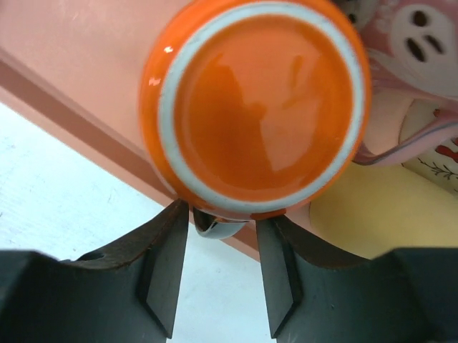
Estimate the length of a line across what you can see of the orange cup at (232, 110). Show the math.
True size ≈ 8.5 cm
Opposite edges: (139, 110), (368, 110)
Size in pixels = 368 - 139 = 229 px
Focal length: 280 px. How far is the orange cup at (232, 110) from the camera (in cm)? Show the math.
Distance from the camera = focal length * true size / size in pixels = 280 * 8.5 / 229 = 10.4 cm
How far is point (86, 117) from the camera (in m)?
0.163
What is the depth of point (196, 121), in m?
0.099
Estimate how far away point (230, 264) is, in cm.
24.6
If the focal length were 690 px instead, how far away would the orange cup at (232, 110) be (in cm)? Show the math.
Distance from the camera = focal length * true size / size in pixels = 690 * 8.5 / 229 = 25.6 cm
